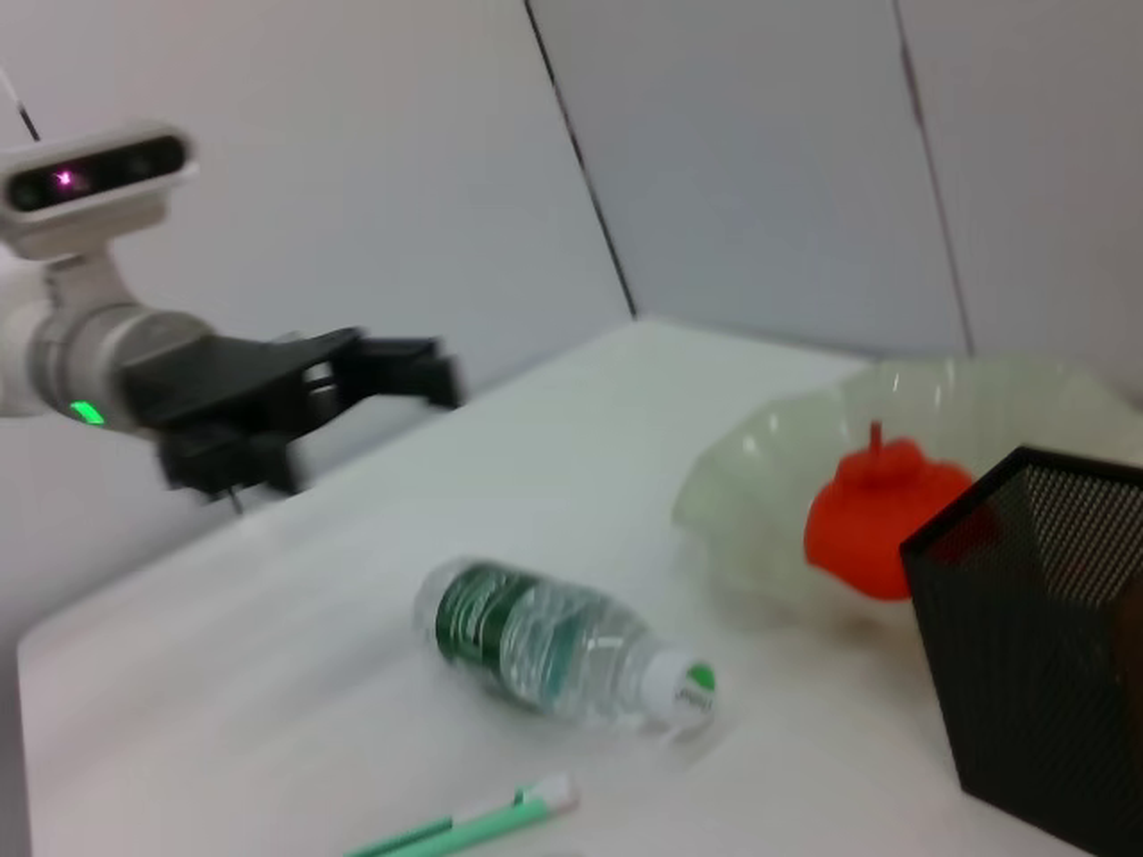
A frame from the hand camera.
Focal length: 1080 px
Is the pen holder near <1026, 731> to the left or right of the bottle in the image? right
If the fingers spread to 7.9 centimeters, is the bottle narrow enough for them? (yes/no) yes
